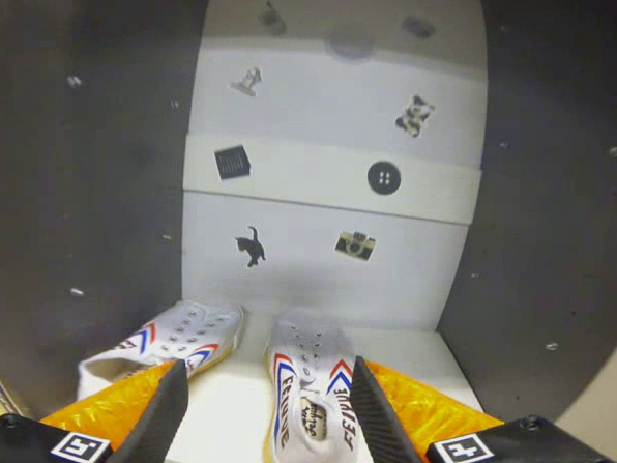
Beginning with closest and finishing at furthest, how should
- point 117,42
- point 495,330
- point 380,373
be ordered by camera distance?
point 380,373
point 117,42
point 495,330

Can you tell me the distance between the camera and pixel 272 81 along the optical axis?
1.137ft

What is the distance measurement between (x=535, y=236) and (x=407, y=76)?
243mm

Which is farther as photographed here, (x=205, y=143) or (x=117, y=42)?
(x=205, y=143)

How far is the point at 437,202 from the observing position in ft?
1.20

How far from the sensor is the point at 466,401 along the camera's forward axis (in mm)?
256

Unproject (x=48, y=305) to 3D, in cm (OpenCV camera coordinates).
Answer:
(-16.2, 5.3, 16.2)

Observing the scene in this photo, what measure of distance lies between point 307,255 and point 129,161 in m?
0.22

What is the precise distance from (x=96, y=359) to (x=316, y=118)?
33.6 cm

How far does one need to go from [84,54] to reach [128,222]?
0.16 metres

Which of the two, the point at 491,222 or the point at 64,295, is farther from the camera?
the point at 491,222

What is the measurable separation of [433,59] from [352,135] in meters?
0.15

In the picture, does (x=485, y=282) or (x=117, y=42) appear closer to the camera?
(x=117, y=42)

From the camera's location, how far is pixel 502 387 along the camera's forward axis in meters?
0.23

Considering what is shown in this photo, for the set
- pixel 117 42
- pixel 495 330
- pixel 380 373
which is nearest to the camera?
pixel 380 373

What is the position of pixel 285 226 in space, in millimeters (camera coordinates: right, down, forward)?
(-26, -7, 377)

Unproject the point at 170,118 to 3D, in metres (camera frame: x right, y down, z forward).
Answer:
(-0.138, -0.133, 0.308)

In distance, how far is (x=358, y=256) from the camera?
38.1 cm

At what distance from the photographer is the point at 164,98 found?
0.29m

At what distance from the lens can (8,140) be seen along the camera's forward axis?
11.8 centimetres

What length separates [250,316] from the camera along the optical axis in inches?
14.80

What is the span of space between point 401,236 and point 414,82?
20.5cm

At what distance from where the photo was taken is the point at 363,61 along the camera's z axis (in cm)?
33.9
